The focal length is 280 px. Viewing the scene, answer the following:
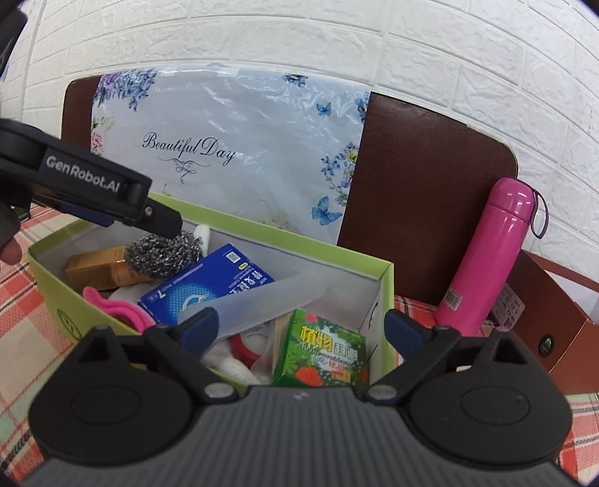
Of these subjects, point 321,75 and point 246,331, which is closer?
point 246,331

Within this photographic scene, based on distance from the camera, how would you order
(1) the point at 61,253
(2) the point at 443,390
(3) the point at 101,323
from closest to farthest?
(2) the point at 443,390, (3) the point at 101,323, (1) the point at 61,253

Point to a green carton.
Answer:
(322, 354)

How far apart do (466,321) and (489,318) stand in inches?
4.67

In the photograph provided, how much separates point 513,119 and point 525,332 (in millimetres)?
275

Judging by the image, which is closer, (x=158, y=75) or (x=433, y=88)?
(x=433, y=88)

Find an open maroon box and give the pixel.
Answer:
(558, 318)

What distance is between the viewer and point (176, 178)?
386 mm

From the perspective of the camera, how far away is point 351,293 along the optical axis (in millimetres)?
258

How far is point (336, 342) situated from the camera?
18.6cm

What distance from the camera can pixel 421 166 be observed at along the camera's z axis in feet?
0.992

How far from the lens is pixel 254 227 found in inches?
10.18

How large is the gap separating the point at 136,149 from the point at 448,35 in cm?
49.5

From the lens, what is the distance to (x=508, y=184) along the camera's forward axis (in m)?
0.247

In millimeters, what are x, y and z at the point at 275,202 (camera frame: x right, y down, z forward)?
(-32, -52, 362)

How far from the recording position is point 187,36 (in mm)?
320

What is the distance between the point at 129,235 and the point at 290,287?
0.192 m

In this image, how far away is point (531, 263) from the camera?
273mm

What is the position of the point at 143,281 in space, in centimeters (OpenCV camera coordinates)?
(-13.4, 3.4, 20.9)
